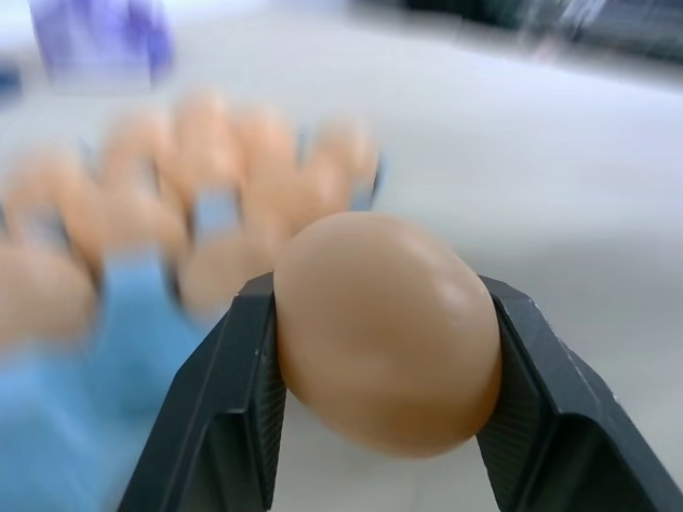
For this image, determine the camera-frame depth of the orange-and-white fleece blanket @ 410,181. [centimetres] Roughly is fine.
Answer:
Not found.
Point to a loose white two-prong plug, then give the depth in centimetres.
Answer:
Not visible.
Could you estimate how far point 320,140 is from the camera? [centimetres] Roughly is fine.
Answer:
24 cm.
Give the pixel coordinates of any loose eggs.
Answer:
386,333
